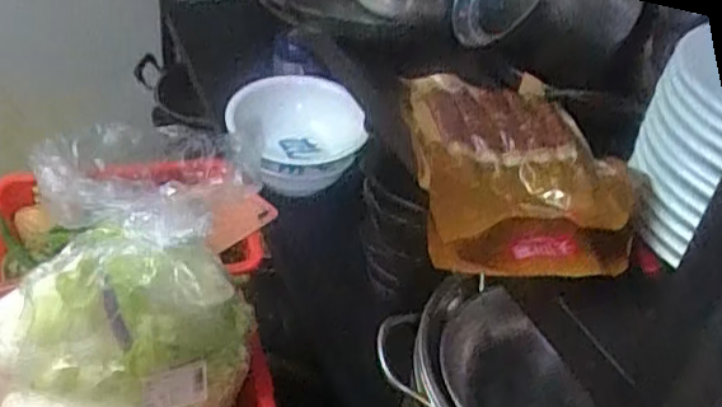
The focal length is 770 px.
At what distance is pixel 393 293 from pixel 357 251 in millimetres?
79

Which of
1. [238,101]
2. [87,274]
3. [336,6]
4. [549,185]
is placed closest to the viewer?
[549,185]

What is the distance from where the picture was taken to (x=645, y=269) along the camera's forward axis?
0.509 meters

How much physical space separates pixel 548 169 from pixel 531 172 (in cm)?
1.3

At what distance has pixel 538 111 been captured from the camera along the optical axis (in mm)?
627

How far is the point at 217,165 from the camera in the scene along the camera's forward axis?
112.3cm

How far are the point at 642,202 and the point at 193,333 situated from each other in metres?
0.398

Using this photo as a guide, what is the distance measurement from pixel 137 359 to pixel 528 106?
39.2 cm

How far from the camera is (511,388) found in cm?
92.1

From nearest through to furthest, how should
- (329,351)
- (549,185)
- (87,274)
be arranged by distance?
1. (549,185)
2. (87,274)
3. (329,351)

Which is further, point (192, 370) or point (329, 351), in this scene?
point (329, 351)

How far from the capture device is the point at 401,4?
2.958ft

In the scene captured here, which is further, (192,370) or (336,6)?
(336,6)

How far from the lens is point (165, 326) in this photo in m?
0.665

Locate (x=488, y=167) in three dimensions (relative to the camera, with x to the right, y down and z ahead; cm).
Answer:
(9.5, -2.7, 57.0)

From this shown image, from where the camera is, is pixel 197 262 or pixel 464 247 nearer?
pixel 464 247

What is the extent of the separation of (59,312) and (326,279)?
517mm

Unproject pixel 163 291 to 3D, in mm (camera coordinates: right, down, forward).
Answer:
(-171, 76, 664)

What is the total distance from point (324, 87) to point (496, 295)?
62.0 centimetres

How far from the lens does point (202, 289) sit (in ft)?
2.307

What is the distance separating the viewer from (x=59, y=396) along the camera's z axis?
2.139ft

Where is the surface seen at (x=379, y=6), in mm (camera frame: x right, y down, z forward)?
(23, -244, 956)

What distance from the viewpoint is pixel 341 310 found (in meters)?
1.072
